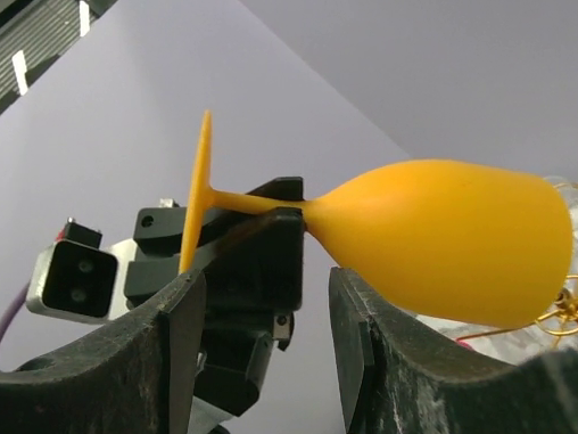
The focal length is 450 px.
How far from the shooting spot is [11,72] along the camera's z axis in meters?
2.348

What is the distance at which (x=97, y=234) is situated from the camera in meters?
0.281

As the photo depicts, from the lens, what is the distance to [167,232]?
0.254m

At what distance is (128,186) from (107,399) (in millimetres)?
830

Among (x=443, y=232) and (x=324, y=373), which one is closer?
(x=443, y=232)

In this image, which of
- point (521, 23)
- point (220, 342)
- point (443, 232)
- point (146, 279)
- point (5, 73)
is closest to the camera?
point (443, 232)

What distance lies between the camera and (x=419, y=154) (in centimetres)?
110.5

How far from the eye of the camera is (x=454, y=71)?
0.848 meters

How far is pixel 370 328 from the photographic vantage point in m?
0.092

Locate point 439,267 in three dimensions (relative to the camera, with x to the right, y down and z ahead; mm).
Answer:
(65, 22, 194)

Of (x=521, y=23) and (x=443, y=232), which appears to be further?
(x=521, y=23)

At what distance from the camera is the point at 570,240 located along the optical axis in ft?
0.644

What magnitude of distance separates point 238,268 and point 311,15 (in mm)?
831

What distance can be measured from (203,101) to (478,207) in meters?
0.812

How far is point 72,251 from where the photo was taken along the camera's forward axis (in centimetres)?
26.2

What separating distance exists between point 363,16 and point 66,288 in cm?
78.4

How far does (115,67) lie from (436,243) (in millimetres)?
832

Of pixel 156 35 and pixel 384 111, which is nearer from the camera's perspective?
pixel 156 35

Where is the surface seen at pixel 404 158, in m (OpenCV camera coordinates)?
(0.290, -0.145, 1.128)

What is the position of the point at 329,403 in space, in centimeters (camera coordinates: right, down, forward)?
(8.7, 40.3, 96.2)

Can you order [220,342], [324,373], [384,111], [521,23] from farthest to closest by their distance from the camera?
1. [384,111]
2. [324,373]
3. [521,23]
4. [220,342]

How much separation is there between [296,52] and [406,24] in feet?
0.978

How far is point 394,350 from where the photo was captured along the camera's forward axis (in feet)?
0.262
